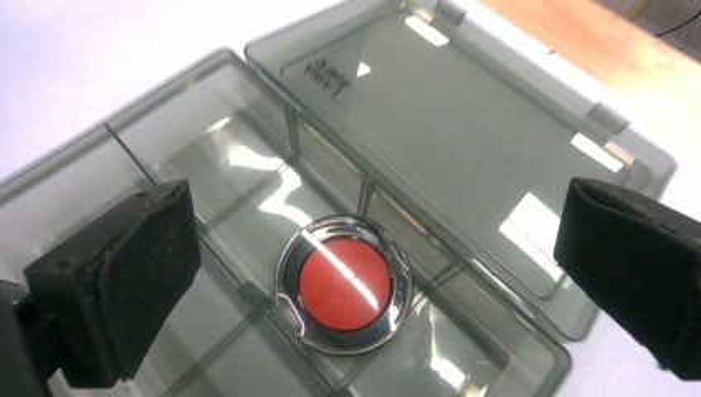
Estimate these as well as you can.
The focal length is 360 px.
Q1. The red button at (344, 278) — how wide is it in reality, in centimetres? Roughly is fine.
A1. 4 cm

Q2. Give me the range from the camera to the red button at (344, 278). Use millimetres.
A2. 162 mm

